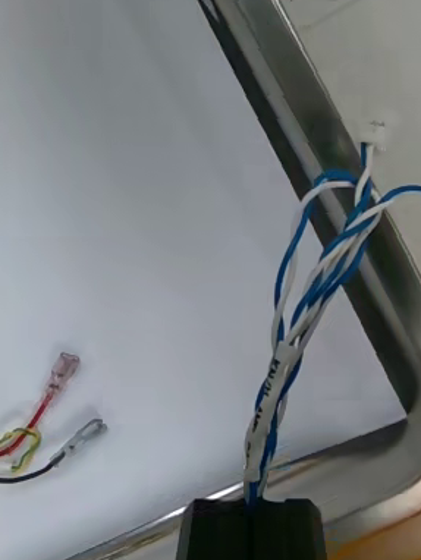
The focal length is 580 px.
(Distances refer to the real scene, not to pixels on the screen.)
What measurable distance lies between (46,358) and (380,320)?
0.12m

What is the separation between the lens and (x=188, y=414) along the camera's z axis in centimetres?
22.3

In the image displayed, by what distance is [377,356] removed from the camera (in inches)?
7.96

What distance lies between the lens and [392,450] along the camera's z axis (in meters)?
0.20

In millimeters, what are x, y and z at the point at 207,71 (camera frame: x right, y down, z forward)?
(-1, -73, 197)

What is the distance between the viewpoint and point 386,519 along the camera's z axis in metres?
0.19

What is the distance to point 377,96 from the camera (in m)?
0.20

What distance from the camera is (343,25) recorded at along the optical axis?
0.19 metres

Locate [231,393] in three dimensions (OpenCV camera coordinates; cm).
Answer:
(0.8, 4.2, 21.8)

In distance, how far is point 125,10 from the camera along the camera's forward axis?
19.8 centimetres

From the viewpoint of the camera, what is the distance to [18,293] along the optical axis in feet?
0.73

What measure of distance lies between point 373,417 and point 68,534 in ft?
0.42

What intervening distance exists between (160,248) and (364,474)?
10.6cm

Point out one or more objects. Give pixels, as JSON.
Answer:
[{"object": "blue-white cable", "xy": [311, 288]}]

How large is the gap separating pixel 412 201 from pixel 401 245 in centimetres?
3.7
